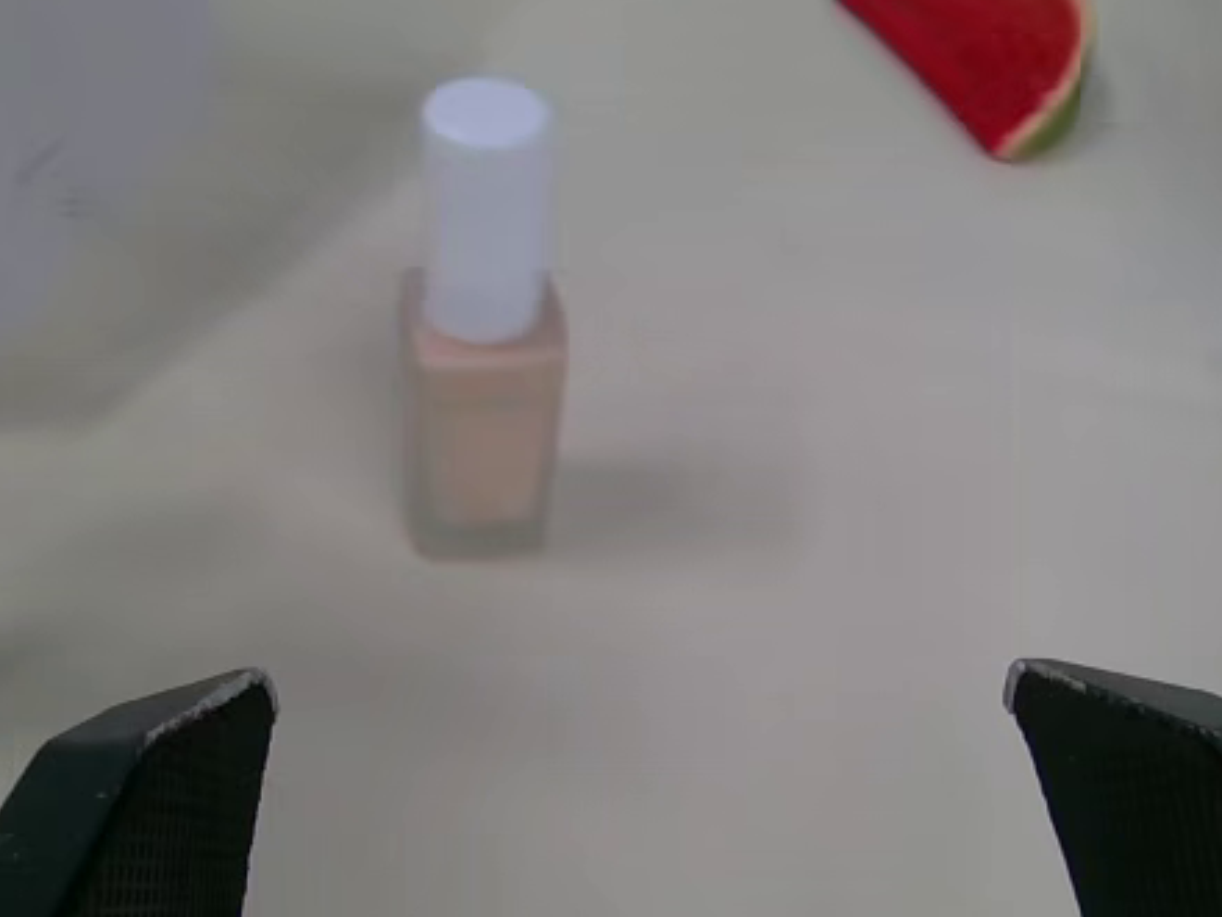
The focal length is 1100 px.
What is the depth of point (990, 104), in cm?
40.4
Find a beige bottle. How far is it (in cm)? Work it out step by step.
Pixel: (481, 312)
Endpoints: (404, 318), (565, 318)
Size in pixels = 565 - 404 = 161 px
Physical size ≈ 3.3 cm
Distance = focal length × physical size / size in pixels = 1100 × 3.3 / 161 = 22.5 cm
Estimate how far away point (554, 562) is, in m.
0.268
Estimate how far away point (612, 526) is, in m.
0.277
